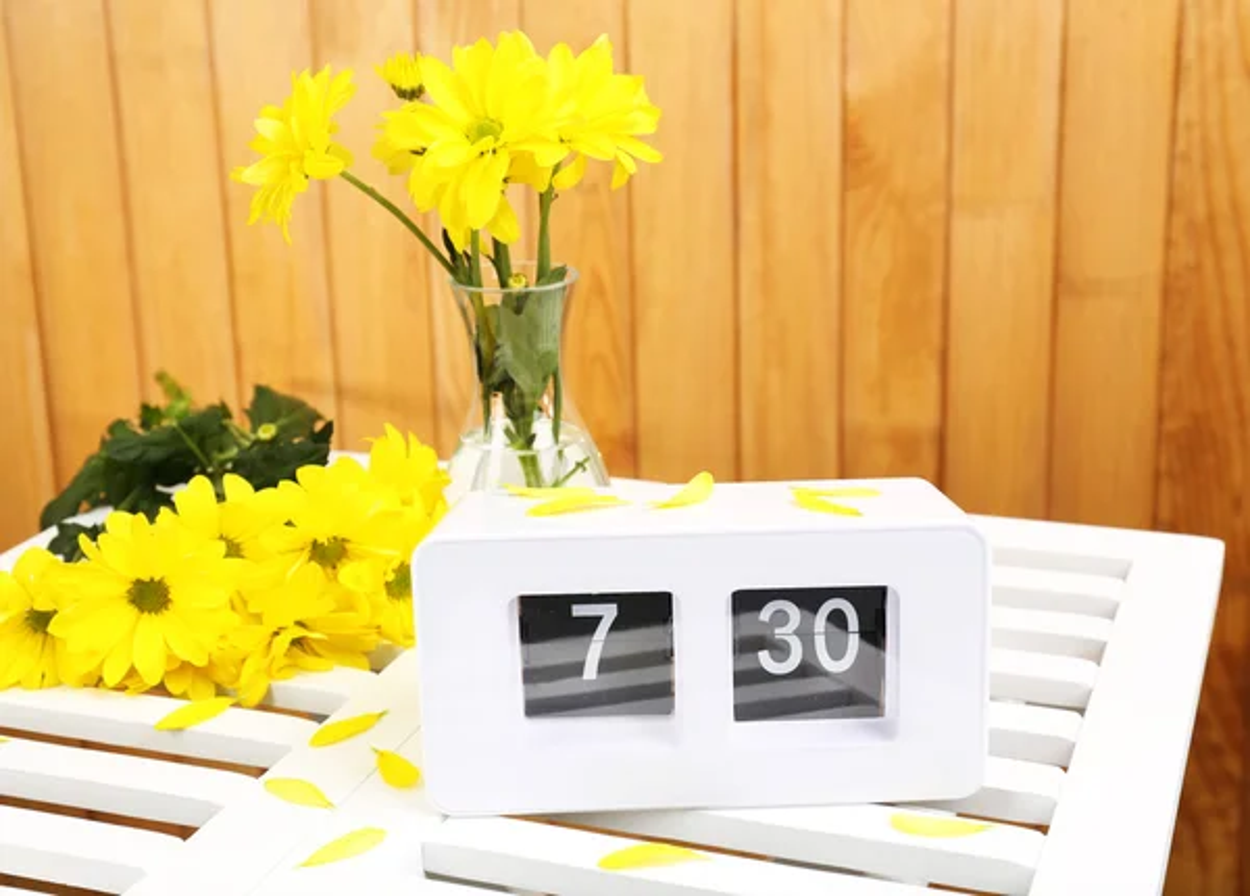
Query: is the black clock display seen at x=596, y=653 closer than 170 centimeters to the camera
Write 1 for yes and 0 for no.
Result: 1
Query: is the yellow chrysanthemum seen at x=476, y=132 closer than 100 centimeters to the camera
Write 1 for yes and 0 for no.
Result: 1
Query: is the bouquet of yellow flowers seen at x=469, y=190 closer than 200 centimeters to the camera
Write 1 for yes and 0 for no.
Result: 1
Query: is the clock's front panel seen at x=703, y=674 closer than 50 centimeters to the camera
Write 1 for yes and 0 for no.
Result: 0
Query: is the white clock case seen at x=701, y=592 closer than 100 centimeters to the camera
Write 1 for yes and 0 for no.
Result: 1
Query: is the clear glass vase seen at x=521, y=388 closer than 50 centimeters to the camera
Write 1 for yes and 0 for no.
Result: 0
